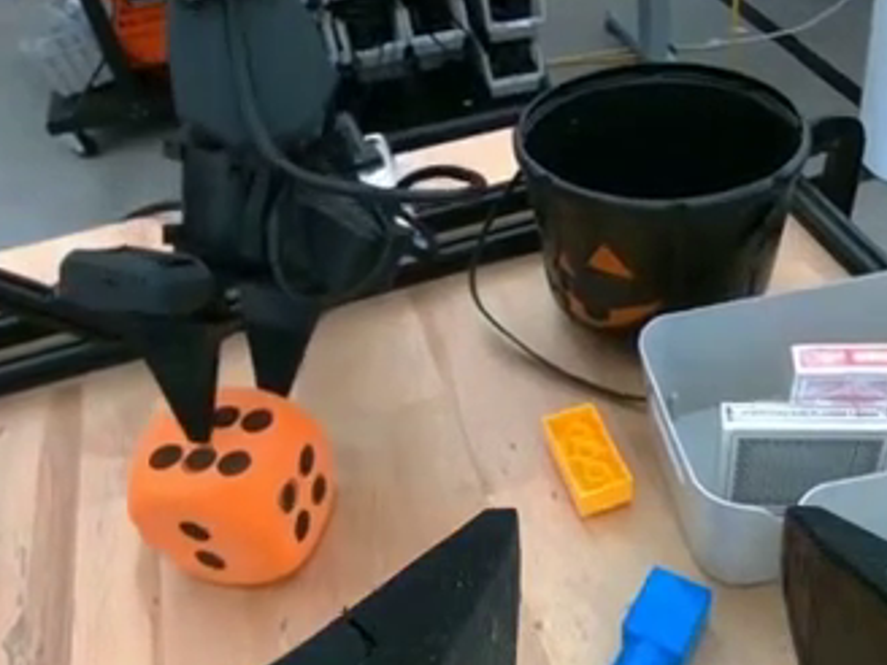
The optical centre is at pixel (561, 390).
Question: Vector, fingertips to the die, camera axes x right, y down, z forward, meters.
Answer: (-0.178, 0.035, 0.328)

